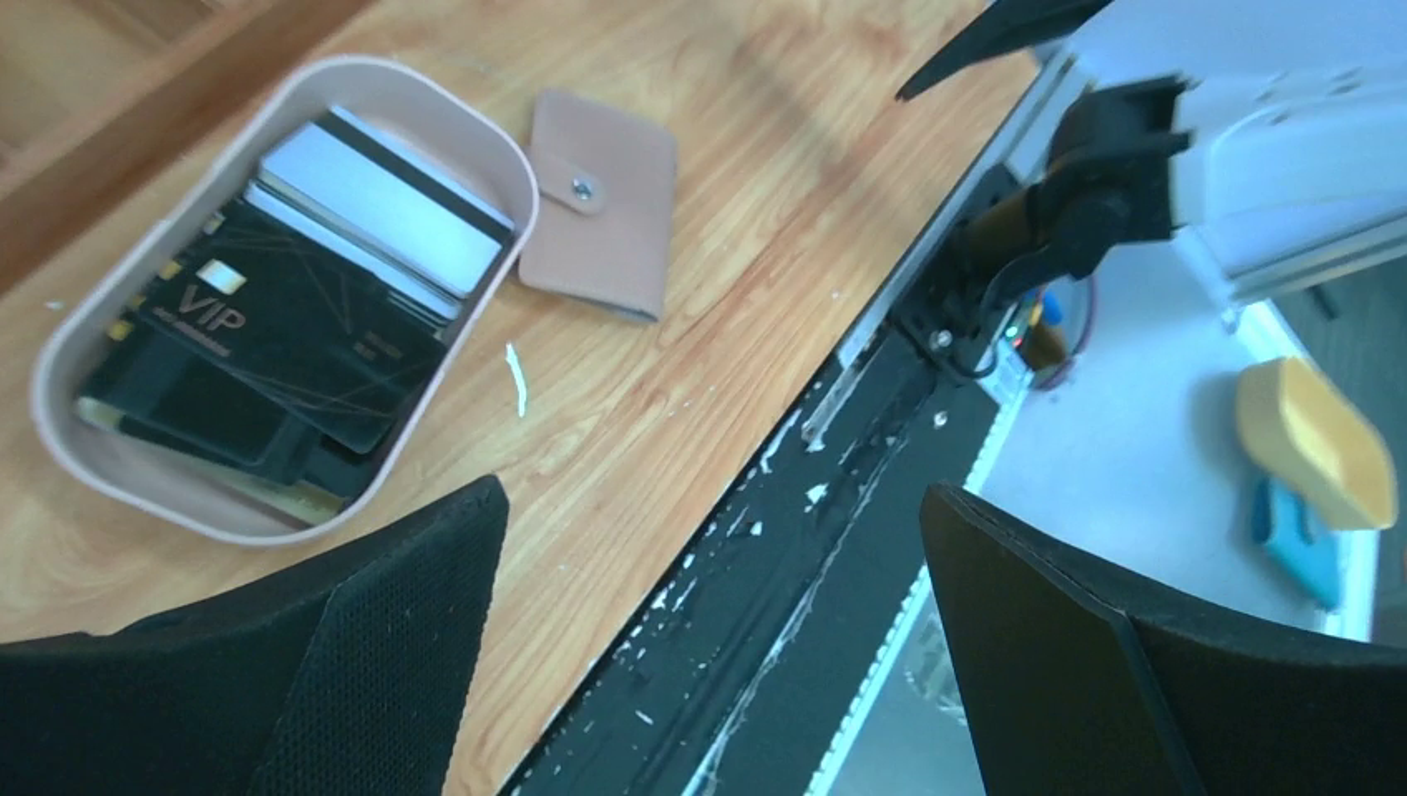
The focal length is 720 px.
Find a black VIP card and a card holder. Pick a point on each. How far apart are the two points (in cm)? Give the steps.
Black VIP card: at (261, 299), depth ≈ 25.3 cm
Card holder: at (603, 156), depth ≈ 35.2 cm
Offset across the image ≈ 13.6 cm
Depth offset = 35.2 − 25.3 = 9.9 cm
Distance = √(offset across the image² + depth offset²) = √(13.6² + 9.9²) = 16.8 cm
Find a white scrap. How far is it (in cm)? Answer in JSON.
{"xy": [510, 357], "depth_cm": 32.4}
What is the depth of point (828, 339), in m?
0.422
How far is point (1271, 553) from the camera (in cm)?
58.6
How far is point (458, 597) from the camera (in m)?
0.122
